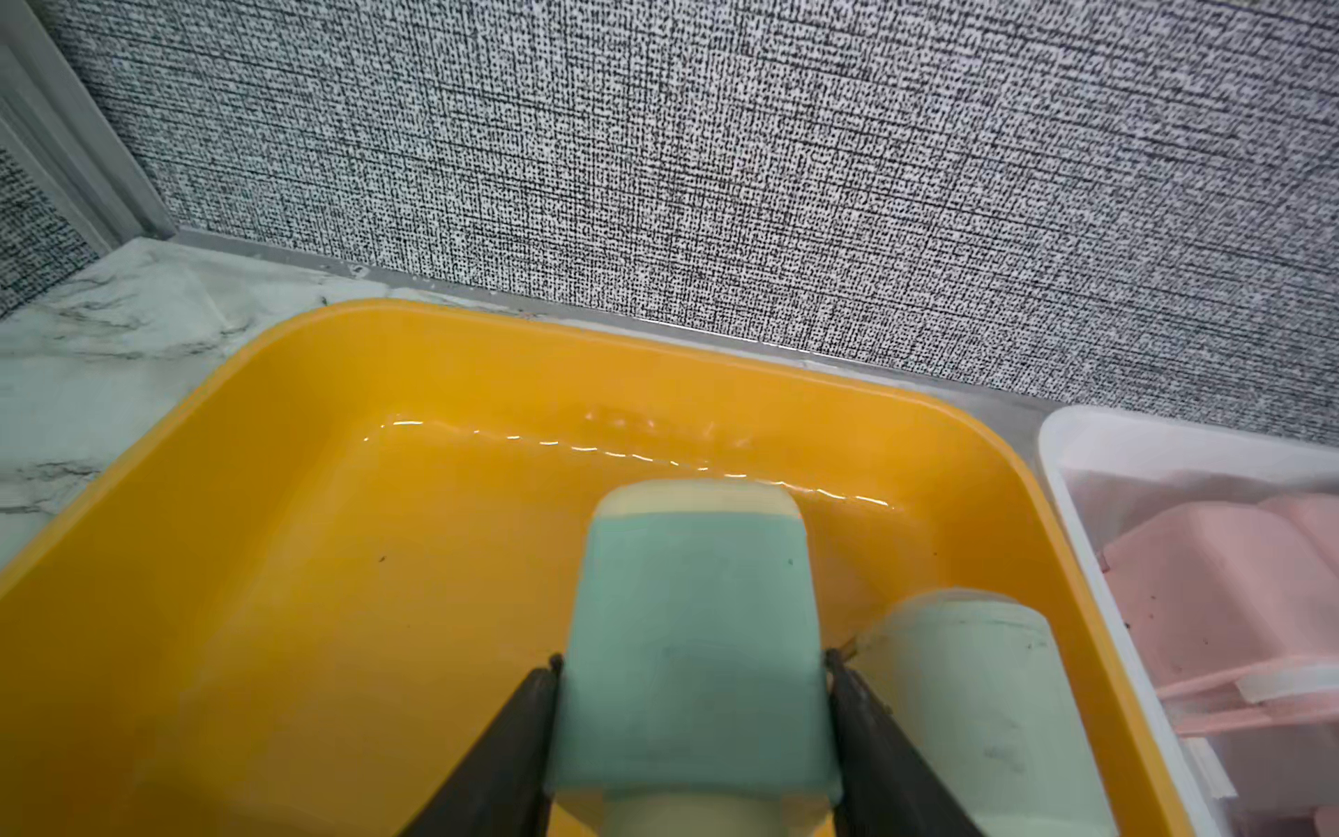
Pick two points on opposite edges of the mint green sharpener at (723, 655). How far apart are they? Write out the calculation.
Actual size ~ 4.6 cm
Edge pixels: (566, 652), (822, 658)
Size in the image = sqrt((822 - 566)**2 + (658 - 652)**2) = 256 px
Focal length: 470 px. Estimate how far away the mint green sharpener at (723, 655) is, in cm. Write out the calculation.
Distance from the camera = focal length * actual size / size in the image = 470 * 4.6 / 256 = 8.4 cm
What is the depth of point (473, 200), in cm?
34.5
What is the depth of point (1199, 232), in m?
0.308
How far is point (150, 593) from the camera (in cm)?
16.7
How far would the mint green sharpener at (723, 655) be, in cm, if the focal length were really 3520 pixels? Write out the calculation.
Distance from the camera = focal length * actual size / size in the image = 3520 * 4.6 / 256 = 63.2 cm
